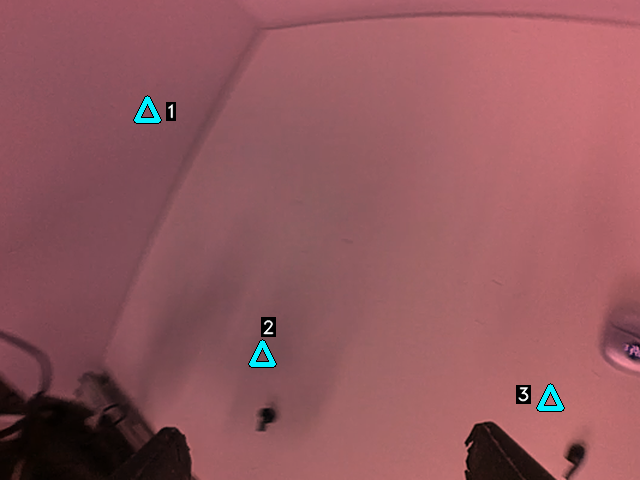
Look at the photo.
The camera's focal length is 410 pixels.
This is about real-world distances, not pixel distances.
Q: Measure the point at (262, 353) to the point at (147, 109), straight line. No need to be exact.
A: 44cm
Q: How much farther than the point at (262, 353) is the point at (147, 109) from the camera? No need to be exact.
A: 14cm
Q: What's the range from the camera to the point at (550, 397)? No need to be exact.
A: 29cm
